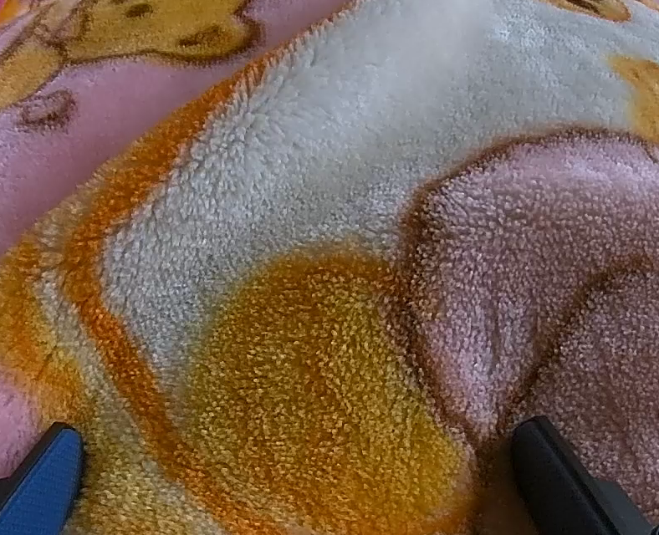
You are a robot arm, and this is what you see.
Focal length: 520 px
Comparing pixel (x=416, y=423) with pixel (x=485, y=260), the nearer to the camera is pixel (x=416, y=423).
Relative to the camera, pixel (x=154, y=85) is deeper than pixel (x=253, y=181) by 61mm.
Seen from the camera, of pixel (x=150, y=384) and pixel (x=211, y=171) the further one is pixel (x=211, y=171).
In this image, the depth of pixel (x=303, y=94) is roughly 150mm.
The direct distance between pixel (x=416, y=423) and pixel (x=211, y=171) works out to 83mm.
